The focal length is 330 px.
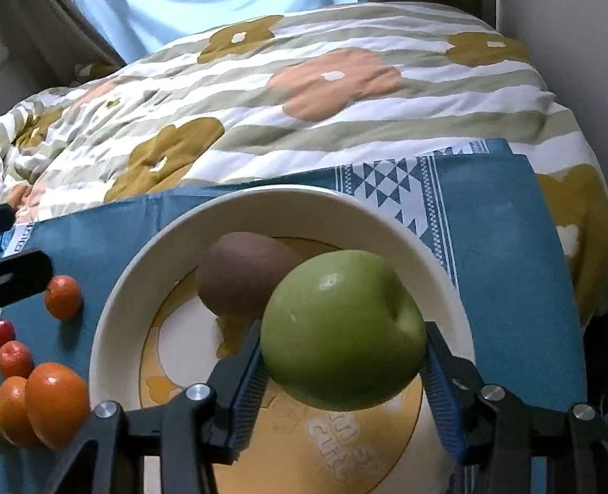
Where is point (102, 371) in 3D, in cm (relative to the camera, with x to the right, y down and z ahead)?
(-11.9, 7.0, 15.1)

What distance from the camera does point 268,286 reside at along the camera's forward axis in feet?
0.49

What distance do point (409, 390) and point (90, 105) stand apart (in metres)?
1.20

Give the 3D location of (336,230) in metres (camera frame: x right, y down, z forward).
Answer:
(0.018, -0.009, 0.178)

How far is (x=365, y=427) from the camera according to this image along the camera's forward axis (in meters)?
0.13

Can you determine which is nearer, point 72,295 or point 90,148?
point 72,295

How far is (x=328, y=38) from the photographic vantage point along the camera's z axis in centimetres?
72.9

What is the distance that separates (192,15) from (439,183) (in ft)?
4.87

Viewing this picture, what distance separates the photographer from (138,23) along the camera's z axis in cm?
111.9

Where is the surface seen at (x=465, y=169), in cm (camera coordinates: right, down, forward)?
(10.9, -5.3, 19.8)

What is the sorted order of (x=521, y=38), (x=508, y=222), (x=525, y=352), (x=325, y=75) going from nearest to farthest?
(x=525, y=352), (x=508, y=222), (x=325, y=75), (x=521, y=38)

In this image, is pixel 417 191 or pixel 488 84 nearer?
pixel 417 191

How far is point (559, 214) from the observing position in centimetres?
33.6

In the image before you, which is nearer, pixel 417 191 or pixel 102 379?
pixel 102 379

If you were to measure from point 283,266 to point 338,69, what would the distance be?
0.63 m

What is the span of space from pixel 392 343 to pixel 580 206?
1.428 feet

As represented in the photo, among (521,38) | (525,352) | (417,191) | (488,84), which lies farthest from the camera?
(521,38)

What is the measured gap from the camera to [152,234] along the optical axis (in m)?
0.24

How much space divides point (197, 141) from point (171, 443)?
637 mm

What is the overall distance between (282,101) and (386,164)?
0.48m

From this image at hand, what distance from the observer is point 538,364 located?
12.4cm

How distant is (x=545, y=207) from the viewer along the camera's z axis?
16.5 centimetres

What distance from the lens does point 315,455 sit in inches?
5.19
